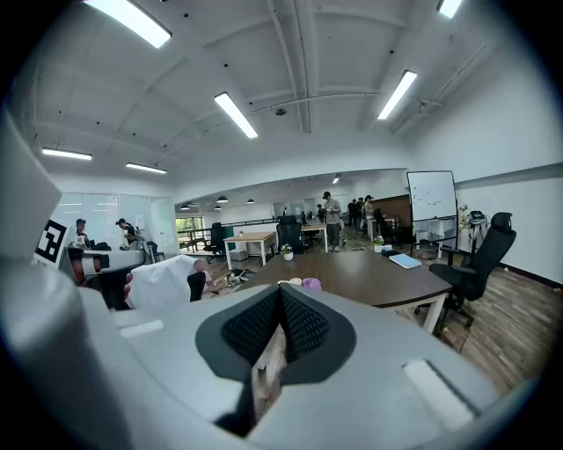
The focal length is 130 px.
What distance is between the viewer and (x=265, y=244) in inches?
117.40

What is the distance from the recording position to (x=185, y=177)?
14.079 feet

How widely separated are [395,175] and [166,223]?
28.299 ft

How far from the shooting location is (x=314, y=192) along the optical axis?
577.7 cm

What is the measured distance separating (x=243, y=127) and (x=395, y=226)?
4551 mm

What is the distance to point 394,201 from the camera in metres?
3.785

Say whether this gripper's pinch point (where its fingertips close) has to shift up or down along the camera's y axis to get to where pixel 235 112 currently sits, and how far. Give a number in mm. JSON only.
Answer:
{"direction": "up", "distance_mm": 1695}

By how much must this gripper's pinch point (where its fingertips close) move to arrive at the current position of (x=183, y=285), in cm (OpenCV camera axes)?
(-41.5, 22.8, 35.2)

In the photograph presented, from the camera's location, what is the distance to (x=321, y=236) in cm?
503.2

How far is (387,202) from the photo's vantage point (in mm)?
4213

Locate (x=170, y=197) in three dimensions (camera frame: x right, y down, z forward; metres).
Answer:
(-4.434, -0.889, 4.322)

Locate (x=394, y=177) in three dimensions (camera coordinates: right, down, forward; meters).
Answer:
(3.758, -1.398, 3.554)

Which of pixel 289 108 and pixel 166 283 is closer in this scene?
pixel 166 283

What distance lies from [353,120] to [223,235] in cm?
485.7

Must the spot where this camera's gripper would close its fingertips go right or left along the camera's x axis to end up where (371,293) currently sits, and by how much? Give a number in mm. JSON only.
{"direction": "right", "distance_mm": 444}

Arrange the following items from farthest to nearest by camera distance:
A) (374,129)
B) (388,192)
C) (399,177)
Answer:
(388,192) → (399,177) → (374,129)

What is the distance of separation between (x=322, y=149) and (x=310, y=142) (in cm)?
37.3

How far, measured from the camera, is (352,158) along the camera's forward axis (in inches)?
119.91

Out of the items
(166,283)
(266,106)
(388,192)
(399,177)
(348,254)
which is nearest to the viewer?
(166,283)

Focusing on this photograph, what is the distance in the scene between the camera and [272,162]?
353.9 centimetres

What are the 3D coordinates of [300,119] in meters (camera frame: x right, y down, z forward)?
(0.439, -2.390, 2.729)

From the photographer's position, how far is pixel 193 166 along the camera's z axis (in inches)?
163.63

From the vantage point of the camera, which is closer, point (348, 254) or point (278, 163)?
point (348, 254)

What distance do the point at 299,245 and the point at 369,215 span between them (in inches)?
121.21

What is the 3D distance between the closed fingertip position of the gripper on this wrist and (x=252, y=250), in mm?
3881

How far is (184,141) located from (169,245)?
4.065m
